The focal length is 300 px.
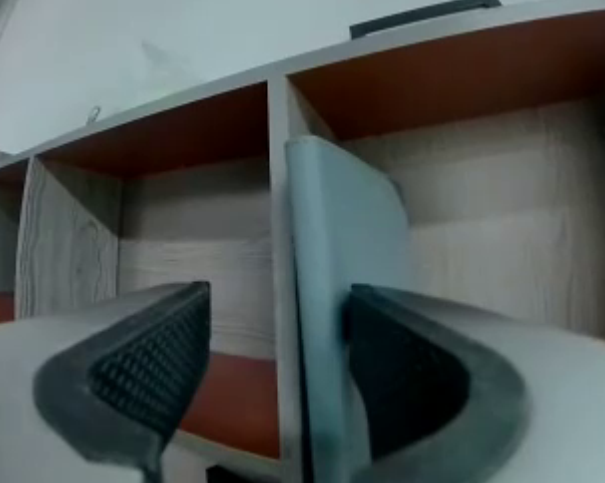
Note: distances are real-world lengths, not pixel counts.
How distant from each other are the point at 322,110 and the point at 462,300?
0.19 m

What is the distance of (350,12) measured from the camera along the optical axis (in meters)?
0.26

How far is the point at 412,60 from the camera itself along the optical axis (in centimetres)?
13.9

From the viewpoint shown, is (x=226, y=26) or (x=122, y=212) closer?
(x=226, y=26)

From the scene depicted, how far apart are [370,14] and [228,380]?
14.78 inches

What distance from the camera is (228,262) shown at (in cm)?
31.5

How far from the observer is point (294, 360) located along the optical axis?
14.7cm

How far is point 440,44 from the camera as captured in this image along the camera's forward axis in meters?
0.12

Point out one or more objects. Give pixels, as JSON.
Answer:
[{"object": "book", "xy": [344, 234]}]

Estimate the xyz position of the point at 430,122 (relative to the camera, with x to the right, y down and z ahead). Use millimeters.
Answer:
(110, -95, 232)

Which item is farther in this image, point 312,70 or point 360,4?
point 360,4

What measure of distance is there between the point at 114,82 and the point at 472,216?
54.5 centimetres

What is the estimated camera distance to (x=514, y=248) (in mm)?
224

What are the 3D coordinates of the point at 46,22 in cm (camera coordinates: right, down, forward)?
(-83.5, -63.5, 59.9)

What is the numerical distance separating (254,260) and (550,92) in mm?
298

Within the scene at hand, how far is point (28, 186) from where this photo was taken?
0.843 feet

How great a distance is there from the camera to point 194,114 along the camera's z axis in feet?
0.63

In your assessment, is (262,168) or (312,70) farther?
(262,168)
